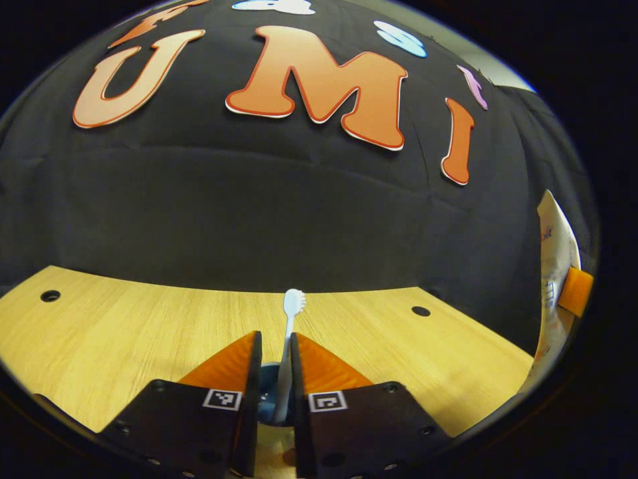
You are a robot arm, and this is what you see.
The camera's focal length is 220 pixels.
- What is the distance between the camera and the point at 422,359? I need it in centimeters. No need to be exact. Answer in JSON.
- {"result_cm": 32}
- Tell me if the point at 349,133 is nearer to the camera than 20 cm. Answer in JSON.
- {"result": false}
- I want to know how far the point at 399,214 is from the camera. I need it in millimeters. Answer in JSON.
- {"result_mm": 519}
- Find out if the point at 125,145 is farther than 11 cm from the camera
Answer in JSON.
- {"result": true}
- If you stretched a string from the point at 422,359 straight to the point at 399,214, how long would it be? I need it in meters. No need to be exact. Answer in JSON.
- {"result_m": 0.39}
